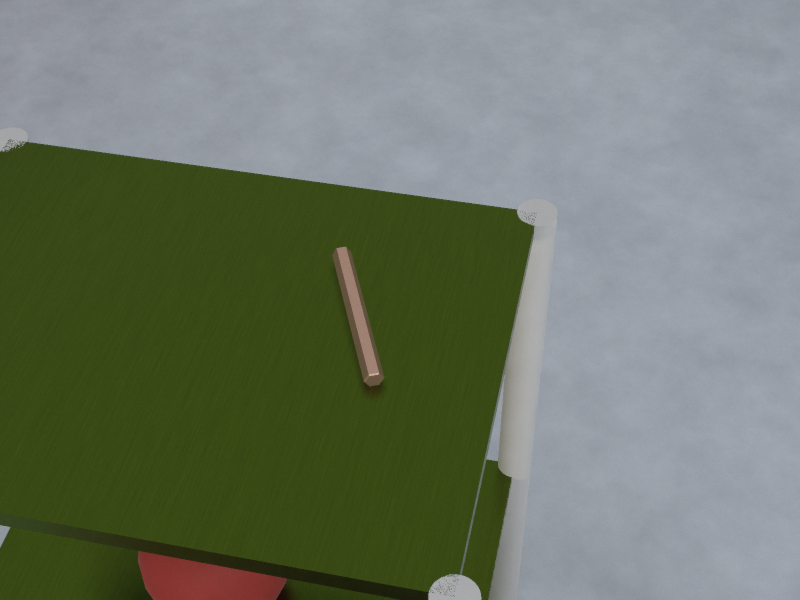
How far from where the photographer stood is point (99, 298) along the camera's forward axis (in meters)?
0.617

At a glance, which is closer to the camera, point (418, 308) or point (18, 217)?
point (418, 308)

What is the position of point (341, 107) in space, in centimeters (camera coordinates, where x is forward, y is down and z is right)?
(141.0, -20.7, -6.3)

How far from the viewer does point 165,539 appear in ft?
1.714

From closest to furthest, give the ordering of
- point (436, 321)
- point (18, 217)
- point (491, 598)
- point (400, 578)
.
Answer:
point (400, 578) < point (436, 321) < point (18, 217) < point (491, 598)

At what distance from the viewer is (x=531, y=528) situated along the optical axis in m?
1.031

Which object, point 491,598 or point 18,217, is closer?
point 18,217

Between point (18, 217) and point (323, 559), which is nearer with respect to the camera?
point (323, 559)

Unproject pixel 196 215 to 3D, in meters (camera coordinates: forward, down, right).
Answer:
(0.657, -0.042, -0.102)

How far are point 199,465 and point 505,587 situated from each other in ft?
1.292

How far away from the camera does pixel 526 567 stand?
100.6cm

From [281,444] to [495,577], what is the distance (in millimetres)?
369

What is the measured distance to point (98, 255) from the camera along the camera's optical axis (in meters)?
0.637

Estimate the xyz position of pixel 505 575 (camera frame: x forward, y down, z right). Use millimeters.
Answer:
(877, 184, 71)

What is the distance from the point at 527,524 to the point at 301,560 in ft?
1.779

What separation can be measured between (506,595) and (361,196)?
0.354 meters

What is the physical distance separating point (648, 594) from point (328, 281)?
0.486m

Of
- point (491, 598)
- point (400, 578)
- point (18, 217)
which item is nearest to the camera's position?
point (400, 578)

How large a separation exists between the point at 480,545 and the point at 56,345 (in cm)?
29.1

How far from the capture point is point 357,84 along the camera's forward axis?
1439 millimetres

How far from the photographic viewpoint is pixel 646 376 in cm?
114.0

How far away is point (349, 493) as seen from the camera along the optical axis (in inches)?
21.16

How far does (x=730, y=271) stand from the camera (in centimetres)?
123.1
